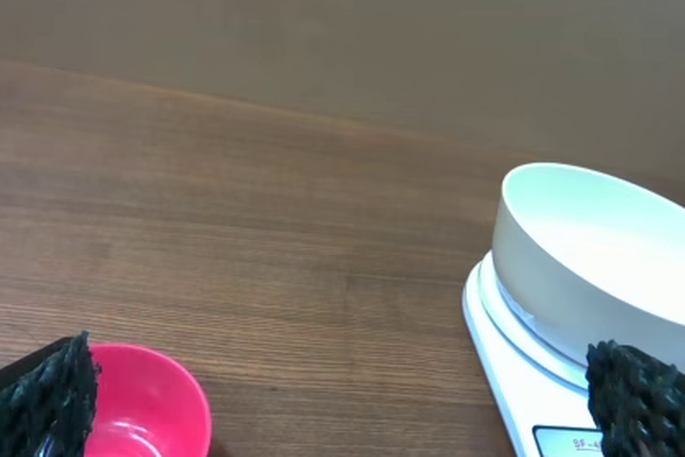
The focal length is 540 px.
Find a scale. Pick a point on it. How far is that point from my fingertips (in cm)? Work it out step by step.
Where the fingertips would meet: pixel (349, 369), depth ≈ 9.5 cm
Scale: pixel (537, 378), depth ≈ 30.6 cm
Ahead = object depth − fingertip depth = 30.6 − 9.5 = 21.1 cm
Right of the fingertips ≈ 10.7 cm
Down from the fingertips ≈ 8.0 cm
Straight-line distance = √(ahead² + right² + down²) = √(21.1² + 10.7² + 8.0²) = 25.0 cm
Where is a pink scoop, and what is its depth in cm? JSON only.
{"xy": [150, 436], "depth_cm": 23.9}
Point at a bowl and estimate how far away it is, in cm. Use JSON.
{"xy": [621, 270], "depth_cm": 39.4}
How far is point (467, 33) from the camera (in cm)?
58.8
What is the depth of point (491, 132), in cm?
65.6
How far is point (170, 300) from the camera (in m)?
0.323
